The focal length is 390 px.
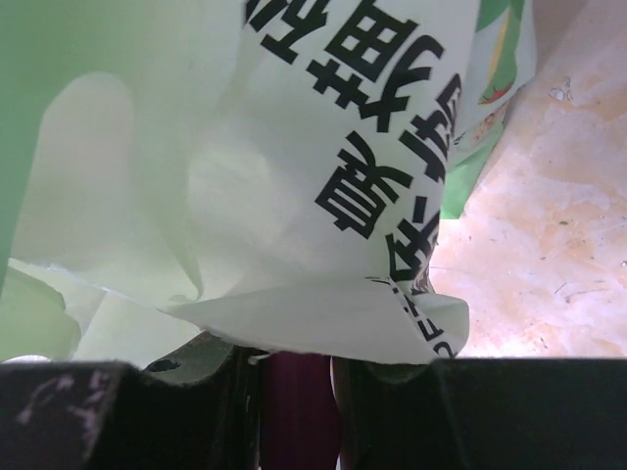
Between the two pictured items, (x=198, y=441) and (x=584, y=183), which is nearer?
(x=198, y=441)

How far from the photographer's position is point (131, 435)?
3.5 centimetres

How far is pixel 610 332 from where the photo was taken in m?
0.231

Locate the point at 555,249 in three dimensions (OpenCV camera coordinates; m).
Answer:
(0.152, 0.007, 0.238)

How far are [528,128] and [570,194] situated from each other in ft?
0.148

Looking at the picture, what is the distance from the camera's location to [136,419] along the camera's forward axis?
36 millimetres

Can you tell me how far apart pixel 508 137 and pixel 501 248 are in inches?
3.03

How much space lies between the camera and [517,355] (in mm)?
289

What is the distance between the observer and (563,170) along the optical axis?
0.218m

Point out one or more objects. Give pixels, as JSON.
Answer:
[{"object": "scoop handle", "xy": [299, 401]}, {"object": "bag", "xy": [295, 147]}]

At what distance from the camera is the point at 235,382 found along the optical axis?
69 millimetres

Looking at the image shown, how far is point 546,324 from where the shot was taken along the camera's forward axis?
26.2 centimetres

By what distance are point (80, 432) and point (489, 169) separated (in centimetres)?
26.6

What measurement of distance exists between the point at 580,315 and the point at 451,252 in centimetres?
9.4

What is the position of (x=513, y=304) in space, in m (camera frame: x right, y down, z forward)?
(0.145, 0.048, 0.275)

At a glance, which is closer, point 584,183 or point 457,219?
point 584,183

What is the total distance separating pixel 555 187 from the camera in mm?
225

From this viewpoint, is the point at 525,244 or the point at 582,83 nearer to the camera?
the point at 582,83
